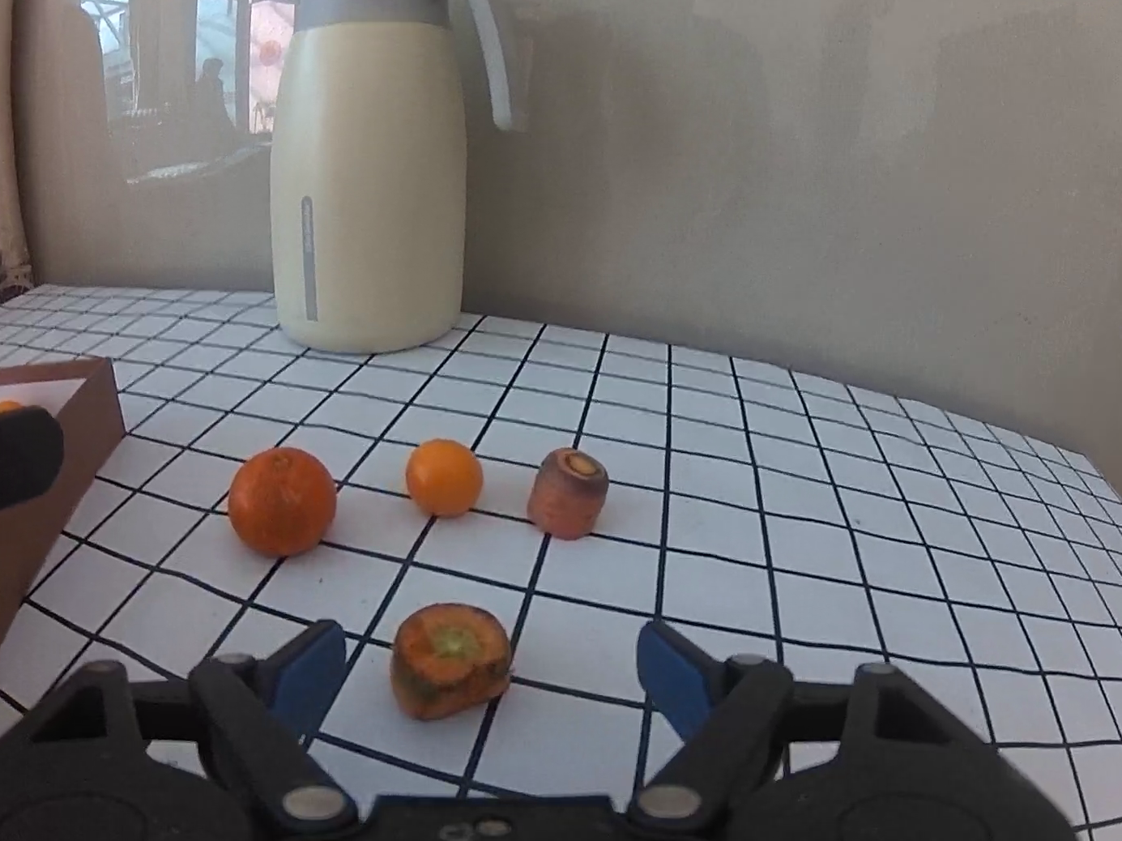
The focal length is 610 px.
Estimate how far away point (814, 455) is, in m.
0.312
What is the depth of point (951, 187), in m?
0.316
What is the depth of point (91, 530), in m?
0.227
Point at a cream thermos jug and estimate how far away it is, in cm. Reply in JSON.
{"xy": [368, 147], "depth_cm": 30.7}
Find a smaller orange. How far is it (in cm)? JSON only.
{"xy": [444, 472], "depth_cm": 23.8}
